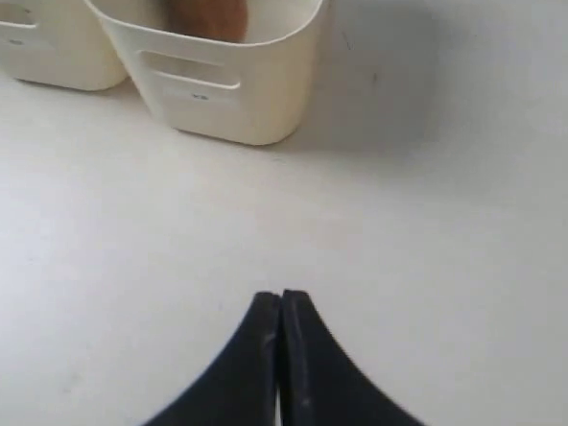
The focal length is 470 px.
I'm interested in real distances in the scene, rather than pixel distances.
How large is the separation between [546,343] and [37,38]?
0.48m

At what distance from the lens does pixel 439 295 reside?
1.268 feet

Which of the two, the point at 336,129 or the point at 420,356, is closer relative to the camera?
the point at 420,356

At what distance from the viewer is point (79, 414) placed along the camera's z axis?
0.36m

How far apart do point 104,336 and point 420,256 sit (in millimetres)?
266

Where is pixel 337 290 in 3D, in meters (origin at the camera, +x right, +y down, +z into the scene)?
(0.044, 0.063, 0.391)

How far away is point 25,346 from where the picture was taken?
38.0 cm

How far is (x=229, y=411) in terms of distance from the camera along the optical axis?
0.225ft

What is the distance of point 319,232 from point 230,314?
0.10 meters

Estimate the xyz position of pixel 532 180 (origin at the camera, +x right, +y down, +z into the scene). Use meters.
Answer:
(0.224, -0.029, 0.428)

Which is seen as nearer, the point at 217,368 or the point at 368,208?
the point at 217,368

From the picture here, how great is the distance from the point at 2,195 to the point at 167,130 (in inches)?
6.26

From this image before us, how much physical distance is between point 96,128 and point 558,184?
0.43 m

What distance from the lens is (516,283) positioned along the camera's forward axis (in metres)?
0.39

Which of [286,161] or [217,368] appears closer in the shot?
[217,368]

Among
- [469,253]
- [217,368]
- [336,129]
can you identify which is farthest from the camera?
[336,129]

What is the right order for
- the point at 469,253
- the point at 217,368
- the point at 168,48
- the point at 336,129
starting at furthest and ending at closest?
1. the point at 336,129
2. the point at 469,253
3. the point at 168,48
4. the point at 217,368

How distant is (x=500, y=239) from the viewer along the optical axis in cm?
40.5

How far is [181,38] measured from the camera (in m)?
0.32

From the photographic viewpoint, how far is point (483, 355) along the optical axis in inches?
14.44

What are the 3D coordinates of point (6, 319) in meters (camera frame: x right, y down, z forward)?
(-0.225, 0.086, 0.389)

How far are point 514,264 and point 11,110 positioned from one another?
0.49 metres

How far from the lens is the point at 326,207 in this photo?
1.386ft
